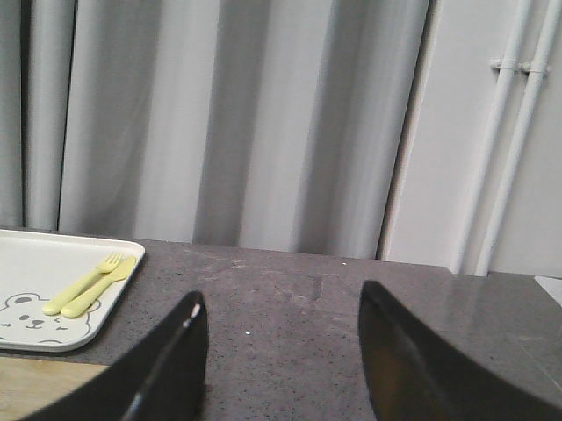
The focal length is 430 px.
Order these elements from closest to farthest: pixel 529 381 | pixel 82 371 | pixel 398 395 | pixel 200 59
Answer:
pixel 398 395, pixel 82 371, pixel 529 381, pixel 200 59

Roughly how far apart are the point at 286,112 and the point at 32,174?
421mm

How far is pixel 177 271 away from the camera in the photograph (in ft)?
2.093

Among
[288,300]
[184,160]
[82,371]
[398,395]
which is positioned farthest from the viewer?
[184,160]

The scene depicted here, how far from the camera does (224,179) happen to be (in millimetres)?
744

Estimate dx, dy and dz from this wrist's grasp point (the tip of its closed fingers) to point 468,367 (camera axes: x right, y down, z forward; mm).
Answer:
(29, -4, -43)

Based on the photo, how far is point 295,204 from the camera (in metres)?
0.756

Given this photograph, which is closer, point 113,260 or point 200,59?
point 113,260

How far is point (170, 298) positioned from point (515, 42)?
0.620 m

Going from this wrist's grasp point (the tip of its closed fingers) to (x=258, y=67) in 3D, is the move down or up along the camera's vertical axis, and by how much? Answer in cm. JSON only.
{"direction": "up", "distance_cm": 24.6}

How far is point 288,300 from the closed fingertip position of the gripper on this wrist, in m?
0.490

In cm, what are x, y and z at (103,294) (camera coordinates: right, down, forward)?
(-21.8, 11.7, 54.3)

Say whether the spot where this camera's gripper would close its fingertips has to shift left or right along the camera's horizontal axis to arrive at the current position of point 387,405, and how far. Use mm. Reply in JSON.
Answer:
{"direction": "right", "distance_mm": 18}

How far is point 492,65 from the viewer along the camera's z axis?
0.674m

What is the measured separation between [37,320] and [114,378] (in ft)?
1.575

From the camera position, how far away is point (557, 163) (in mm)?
722

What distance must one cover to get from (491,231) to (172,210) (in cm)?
54.5

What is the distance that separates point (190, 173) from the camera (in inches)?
28.78

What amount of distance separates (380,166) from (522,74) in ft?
0.826

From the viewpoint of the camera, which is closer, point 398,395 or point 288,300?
point 398,395

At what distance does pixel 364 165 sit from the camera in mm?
738

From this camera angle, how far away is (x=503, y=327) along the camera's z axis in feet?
1.951

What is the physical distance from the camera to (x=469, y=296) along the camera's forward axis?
0.675 m

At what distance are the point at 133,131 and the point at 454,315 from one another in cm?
58.1

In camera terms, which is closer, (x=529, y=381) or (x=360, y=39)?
(x=529, y=381)

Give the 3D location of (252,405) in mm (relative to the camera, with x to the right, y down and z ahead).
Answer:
(-24, 189, 401)

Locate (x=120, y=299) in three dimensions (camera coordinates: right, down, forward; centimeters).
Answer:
(-19.7, 12.4, 54.4)
